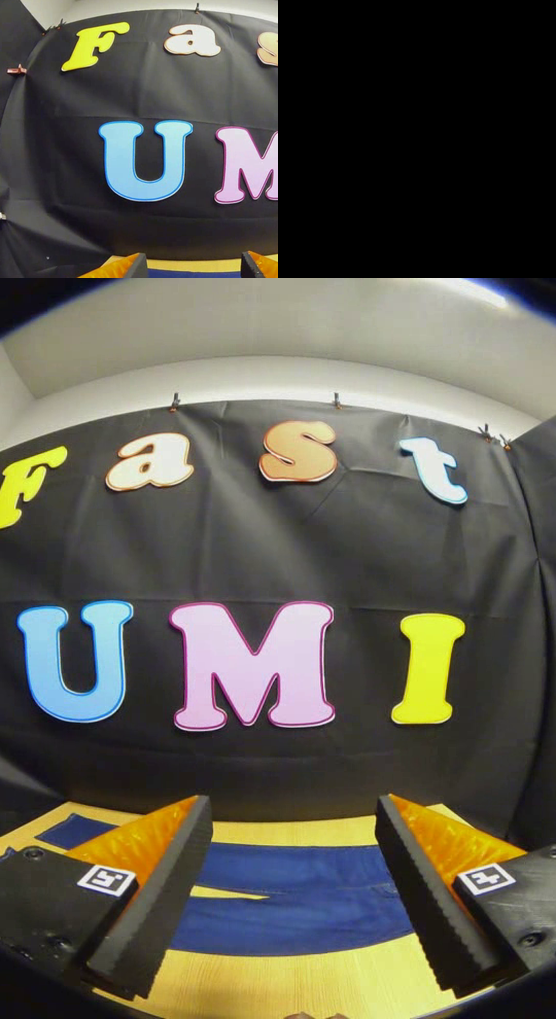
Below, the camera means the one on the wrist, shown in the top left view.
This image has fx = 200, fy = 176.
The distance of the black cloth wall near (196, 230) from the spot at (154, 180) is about twenty-nine centimetres.
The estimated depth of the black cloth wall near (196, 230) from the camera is sixty-six centimetres.
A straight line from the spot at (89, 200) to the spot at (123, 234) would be twenty-two centimetres long.
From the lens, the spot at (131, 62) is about seventy-seven centimetres away.
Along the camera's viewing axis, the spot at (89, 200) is seventy-four centimetres out.
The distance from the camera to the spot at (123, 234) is seventy-two centimetres.
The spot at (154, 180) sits sixty-eight centimetres from the camera.
